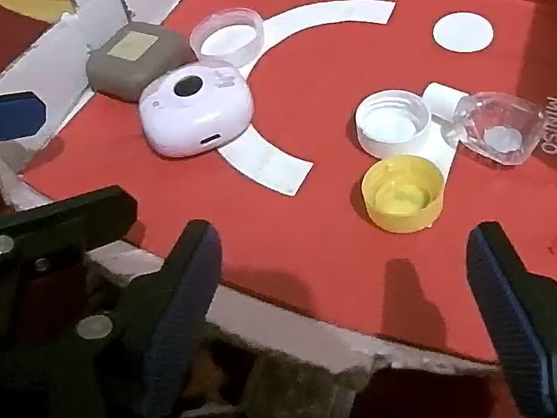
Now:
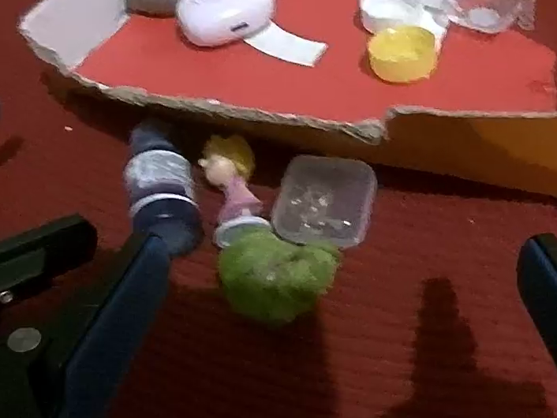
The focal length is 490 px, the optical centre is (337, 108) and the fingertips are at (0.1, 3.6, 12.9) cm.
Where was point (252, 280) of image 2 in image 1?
out of view
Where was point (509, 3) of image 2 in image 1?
[532, 122]
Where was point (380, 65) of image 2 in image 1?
[377, 214]
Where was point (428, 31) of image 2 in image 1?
[433, 164]
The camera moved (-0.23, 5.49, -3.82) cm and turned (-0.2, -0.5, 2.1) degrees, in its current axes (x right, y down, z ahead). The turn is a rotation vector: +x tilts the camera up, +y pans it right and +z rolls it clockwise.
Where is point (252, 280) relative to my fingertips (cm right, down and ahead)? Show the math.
Same point in image 1: out of view, so can't triangulate
Depth ≈ 14.6 cm
Right of the camera ≈ -2.7 cm
Down from the camera ≈ 5.4 cm
From the fingertips = (right, down, depth) − fingertips = (-2.7, 5.4, 14.6) − (0.1, 3.6, 12.9) = (-2.8, 1.8, 1.7) cm
If I closed now, would that point be between the fingertips? no
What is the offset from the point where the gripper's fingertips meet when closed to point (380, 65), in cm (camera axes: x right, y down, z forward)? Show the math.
Same point in image 1: (377, 214)
Lens distortion: small
Corrected for the turn = (377, 214) rotated by (0.2, 0.5, -2.1) degrees = (385, 211)
Shift in y = 211 − 65 = 146 px
Pixels from centre = 211 − 108 = 103 px
Depth = (focal length × move down − pixels from centre × move ahead) ÷ shift = (490 × 5.49 − 103 × (-3.82)) ÷ 146 = (2690.1 − (-393.46)) ÷ 146 = 3083.56 ÷ 146 = 21.1 cm
Right of the camera = (x − centre x) × depth ÷ focal length = (380 − 337) × 21.1 ÷ 490 = 1.9 cm
Down from the camera = (y − centre y) × depth ÷ focal length = (65 − 108) × 21.1 ÷ 490 = -1.9 cm
From the fingertips = (right, down, depth) − fingertips = (1.9, -1.9, 21.1) − (0.1, 3.6, 12.9) = (1.8, -5.5, 8.2) cm
If I closed now, would that point be between the fingertips? no
